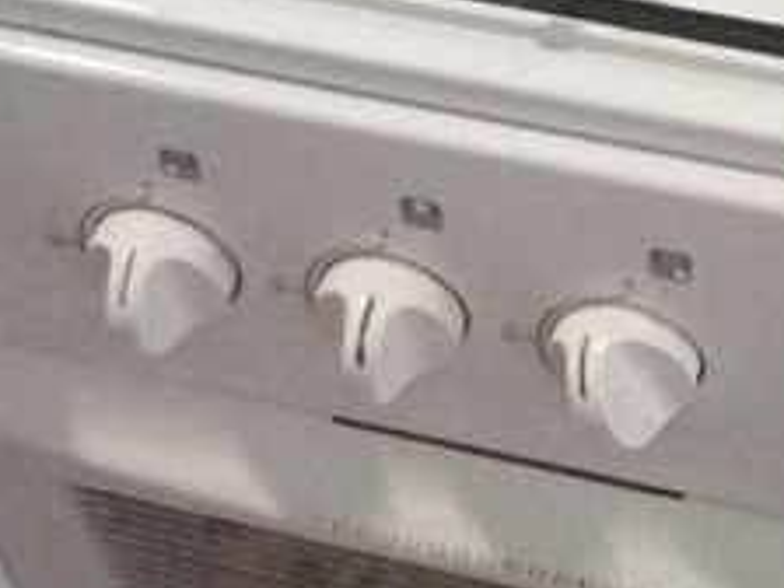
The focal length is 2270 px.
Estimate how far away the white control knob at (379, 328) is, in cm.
54.9
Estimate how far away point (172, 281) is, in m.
0.55
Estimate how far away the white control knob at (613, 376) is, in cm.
53.9
